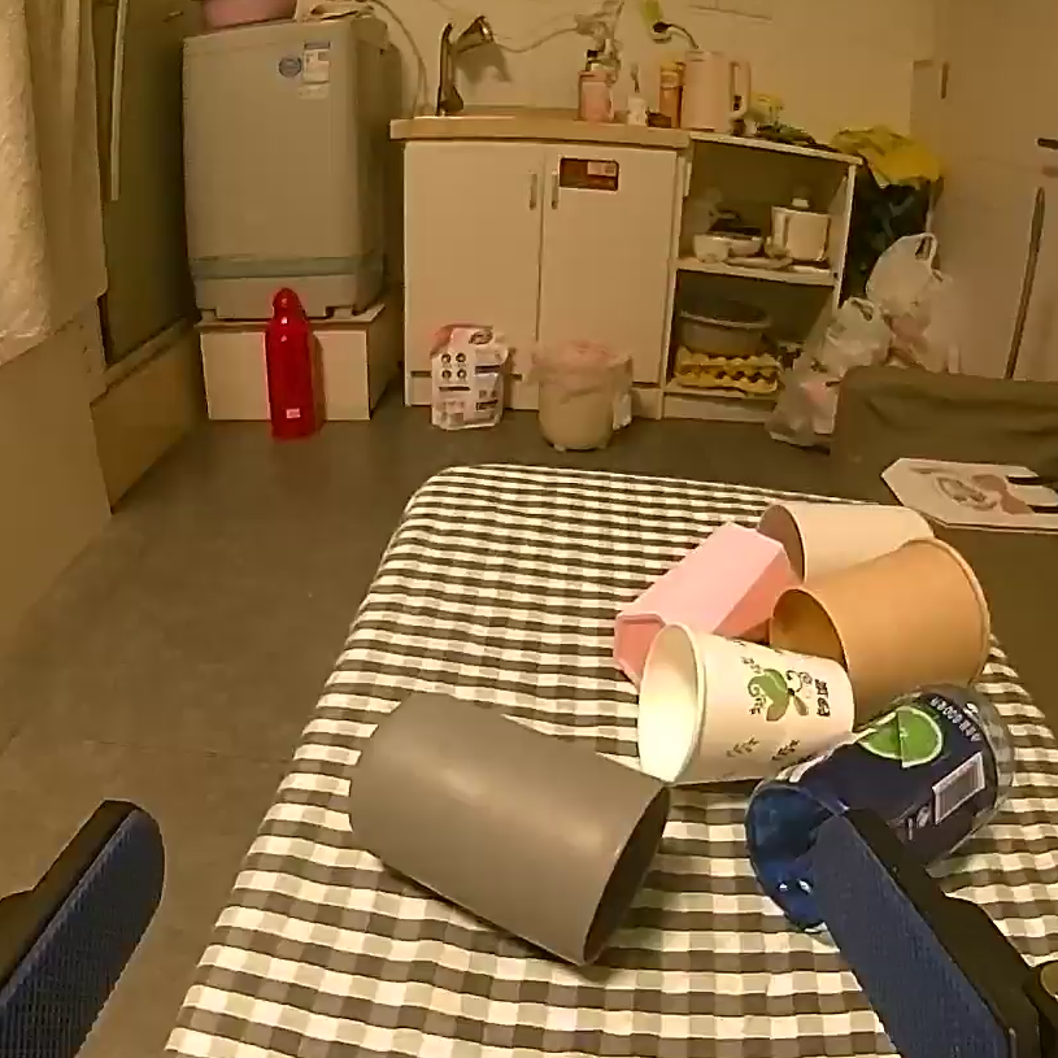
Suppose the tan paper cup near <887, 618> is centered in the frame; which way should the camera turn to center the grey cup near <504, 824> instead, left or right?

left

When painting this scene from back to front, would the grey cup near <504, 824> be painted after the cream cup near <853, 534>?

yes

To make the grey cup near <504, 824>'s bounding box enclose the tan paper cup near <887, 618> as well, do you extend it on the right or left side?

right

